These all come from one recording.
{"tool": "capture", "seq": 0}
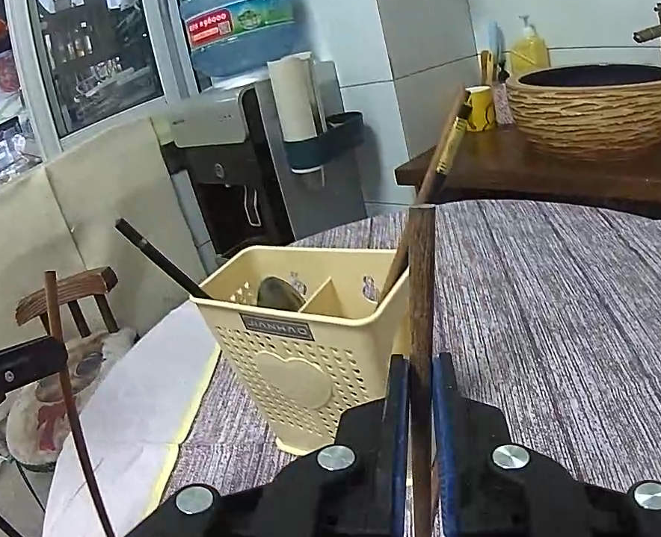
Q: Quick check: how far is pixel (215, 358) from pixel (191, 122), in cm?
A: 66.7
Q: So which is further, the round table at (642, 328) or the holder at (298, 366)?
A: round table
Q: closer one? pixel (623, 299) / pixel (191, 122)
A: pixel (623, 299)
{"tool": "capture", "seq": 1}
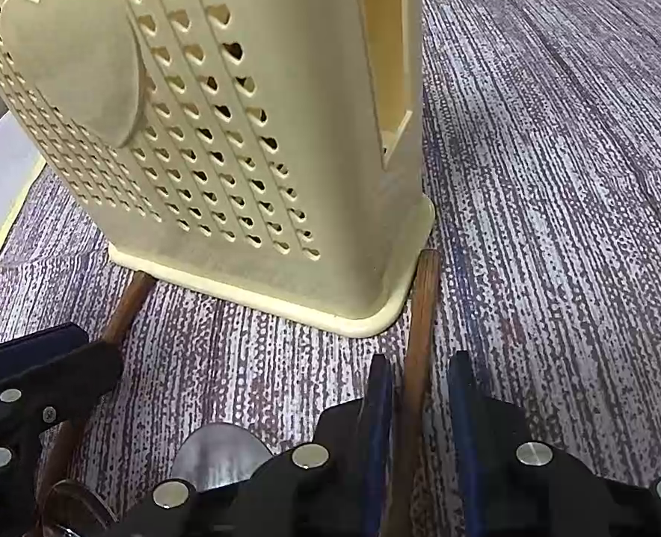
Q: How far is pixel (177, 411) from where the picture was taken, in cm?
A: 13.8
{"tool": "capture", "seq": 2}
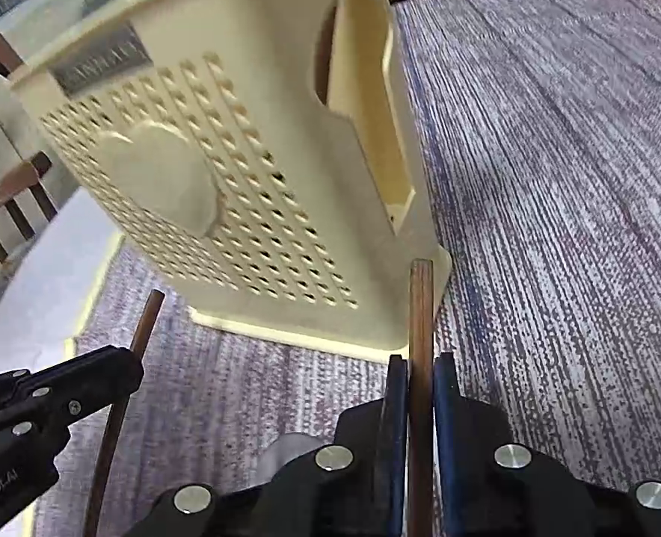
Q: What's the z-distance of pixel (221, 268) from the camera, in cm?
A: 17.8
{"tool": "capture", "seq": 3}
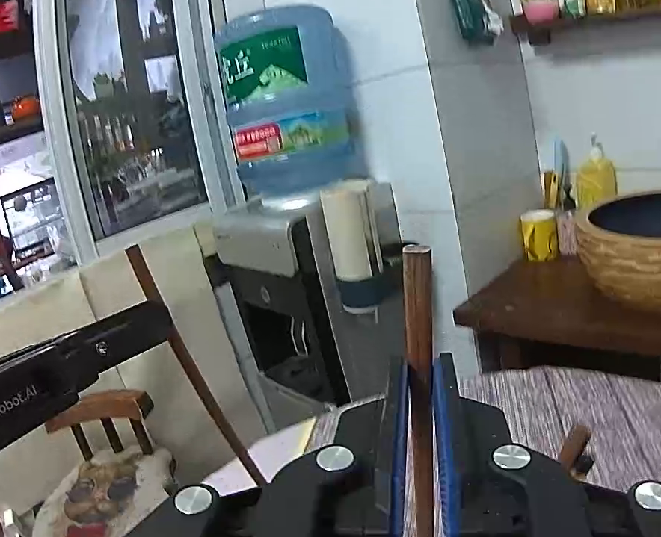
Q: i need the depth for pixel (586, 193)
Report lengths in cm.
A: 94.3
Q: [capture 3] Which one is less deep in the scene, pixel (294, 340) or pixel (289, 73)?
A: pixel (289, 73)
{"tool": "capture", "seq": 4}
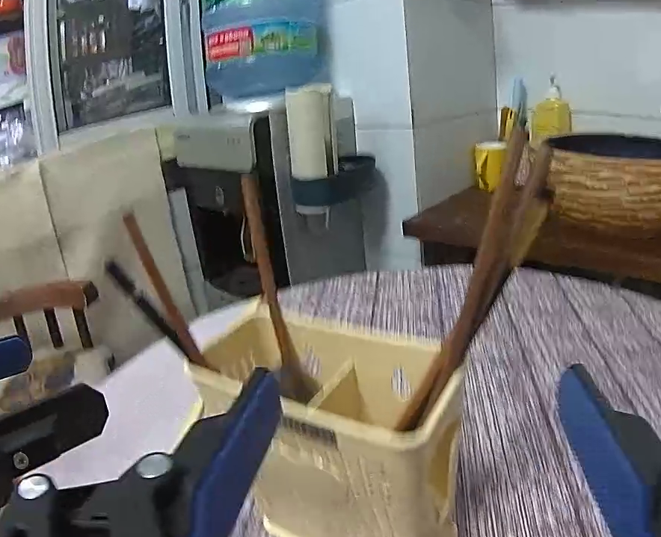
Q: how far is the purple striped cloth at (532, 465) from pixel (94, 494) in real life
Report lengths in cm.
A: 33.0
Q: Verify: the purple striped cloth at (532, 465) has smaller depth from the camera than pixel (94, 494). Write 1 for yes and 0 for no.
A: 0
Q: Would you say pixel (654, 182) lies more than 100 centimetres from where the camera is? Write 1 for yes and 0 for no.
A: 0
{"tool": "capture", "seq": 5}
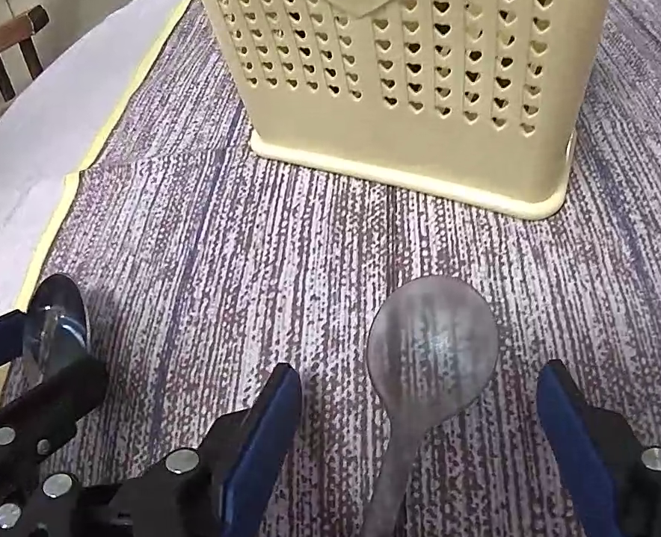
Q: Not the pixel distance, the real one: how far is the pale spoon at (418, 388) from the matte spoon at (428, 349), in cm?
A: 1.2
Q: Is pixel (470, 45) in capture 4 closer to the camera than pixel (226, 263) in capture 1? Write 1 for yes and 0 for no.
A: 0
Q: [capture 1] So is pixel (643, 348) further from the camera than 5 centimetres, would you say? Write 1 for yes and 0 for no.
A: 1
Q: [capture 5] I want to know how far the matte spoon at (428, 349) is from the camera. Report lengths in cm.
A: 12.5
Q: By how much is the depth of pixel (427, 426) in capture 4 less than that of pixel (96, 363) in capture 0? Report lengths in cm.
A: 60.0
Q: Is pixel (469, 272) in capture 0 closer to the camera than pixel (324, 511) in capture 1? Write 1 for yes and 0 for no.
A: 0
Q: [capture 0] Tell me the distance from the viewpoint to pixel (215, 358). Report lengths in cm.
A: 49.9
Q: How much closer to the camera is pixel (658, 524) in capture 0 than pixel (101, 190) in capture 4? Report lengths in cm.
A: 89.6
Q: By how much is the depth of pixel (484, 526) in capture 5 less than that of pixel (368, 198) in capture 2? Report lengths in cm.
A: 3.2
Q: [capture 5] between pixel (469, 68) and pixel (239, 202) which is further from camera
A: pixel (239, 202)
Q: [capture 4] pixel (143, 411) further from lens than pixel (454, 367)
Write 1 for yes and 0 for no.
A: 1
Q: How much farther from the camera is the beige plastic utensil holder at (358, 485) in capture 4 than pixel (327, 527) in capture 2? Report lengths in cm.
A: 13.8
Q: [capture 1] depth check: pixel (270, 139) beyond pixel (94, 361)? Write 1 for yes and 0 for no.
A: 0
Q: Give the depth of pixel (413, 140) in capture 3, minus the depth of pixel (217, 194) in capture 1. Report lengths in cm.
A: 77.8
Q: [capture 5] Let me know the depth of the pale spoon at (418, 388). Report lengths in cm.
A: 12.1
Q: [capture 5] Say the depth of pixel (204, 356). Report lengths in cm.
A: 14.4
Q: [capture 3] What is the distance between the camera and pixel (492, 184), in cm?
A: 95.6
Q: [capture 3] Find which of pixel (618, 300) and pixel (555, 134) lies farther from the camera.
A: pixel (555, 134)
